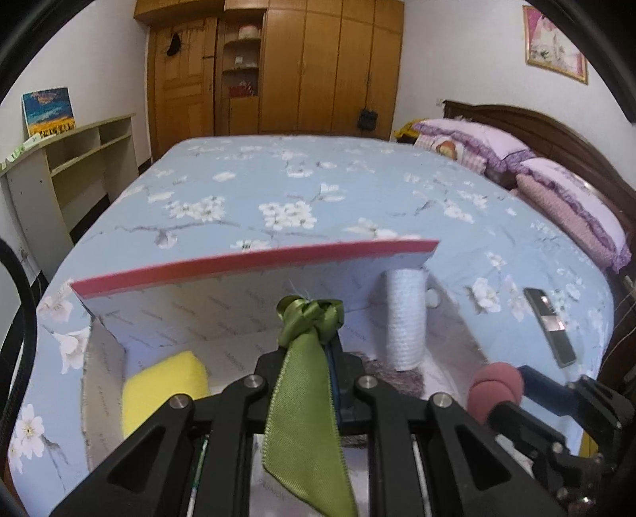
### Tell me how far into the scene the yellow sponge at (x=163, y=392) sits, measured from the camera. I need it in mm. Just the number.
114

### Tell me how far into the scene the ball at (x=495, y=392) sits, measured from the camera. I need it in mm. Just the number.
92

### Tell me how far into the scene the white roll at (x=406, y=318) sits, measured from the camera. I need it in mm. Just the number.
170

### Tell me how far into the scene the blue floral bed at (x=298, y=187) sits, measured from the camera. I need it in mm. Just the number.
482

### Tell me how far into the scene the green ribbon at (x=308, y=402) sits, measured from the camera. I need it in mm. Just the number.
67

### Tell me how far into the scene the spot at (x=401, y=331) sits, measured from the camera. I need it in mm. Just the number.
169

